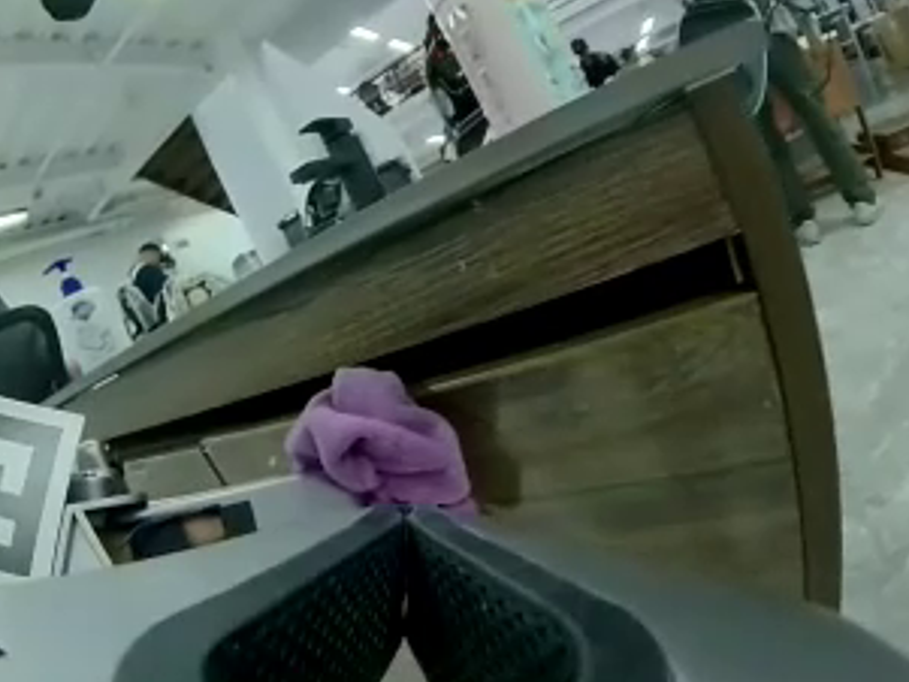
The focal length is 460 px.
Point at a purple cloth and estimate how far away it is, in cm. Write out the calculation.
Pixel: (379, 439)
Endpoints: (292, 426), (460, 447)
Apparent span = √((460 − 292)² + (447 − 426)²) = 169 px
True span ≈ 7.6 cm
Distance = focal length × true span / apparent span = 460 × 7.6 / 169 = 20.7 cm
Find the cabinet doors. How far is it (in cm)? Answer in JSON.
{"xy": [647, 387], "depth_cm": 17.6}
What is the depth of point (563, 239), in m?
0.171
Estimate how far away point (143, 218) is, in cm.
449.9
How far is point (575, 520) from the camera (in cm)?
21.1
